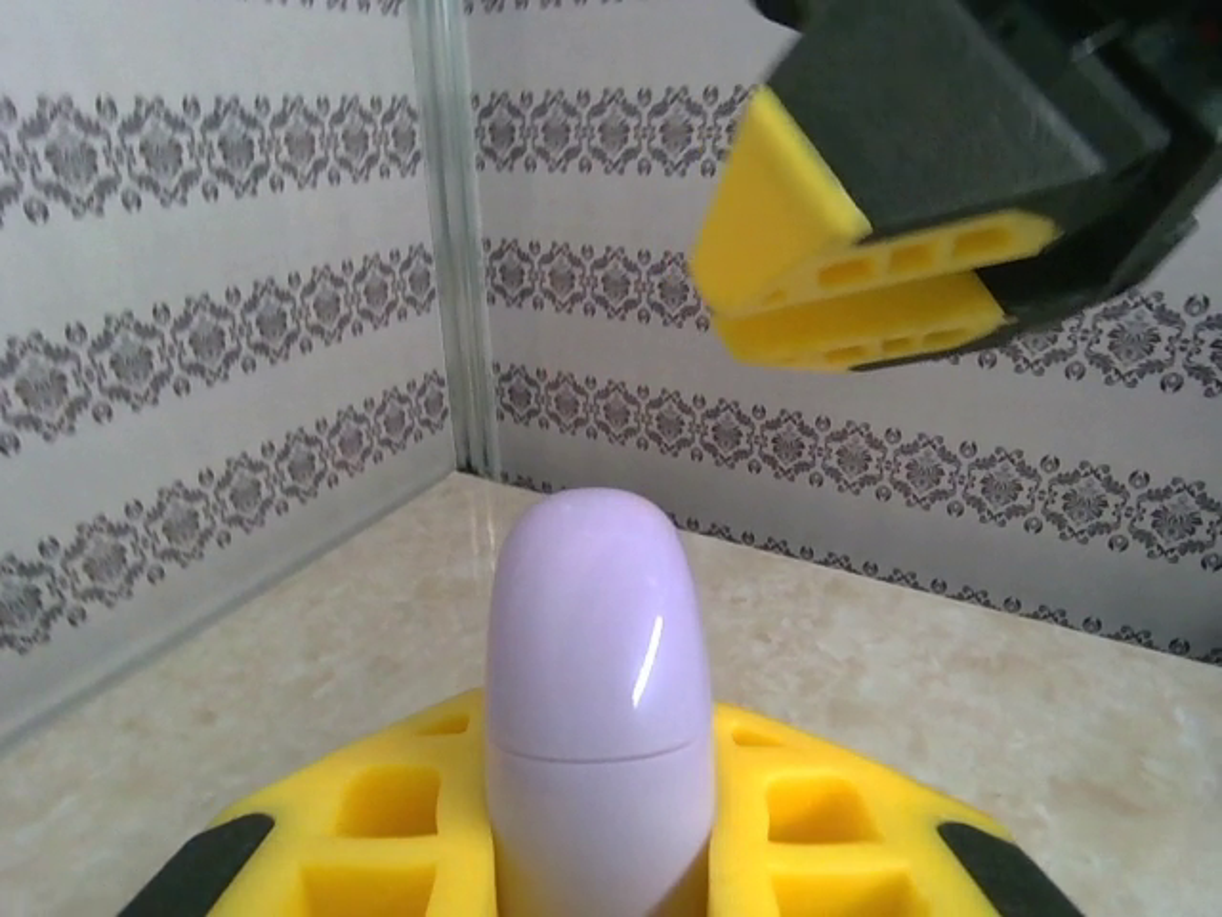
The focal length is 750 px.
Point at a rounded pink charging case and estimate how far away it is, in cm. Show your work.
Position in the image: (600, 698)
Opposite edges: (487, 703), (711, 703)
Span in the image = 711 − 487 = 224 px
Real span ≈ 1.9 cm
Depth = focal length × real span ÷ span in the image = 750 × 1.9 ÷ 224 = 6.4 cm
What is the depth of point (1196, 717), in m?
0.475
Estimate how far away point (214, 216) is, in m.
0.559
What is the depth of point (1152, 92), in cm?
12.1
